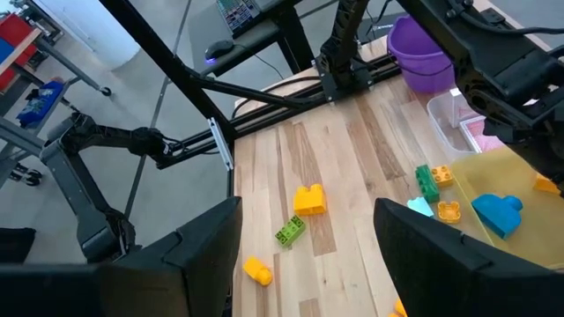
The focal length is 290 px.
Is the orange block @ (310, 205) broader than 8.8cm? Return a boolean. False
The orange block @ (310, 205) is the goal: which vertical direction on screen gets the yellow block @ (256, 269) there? Up.
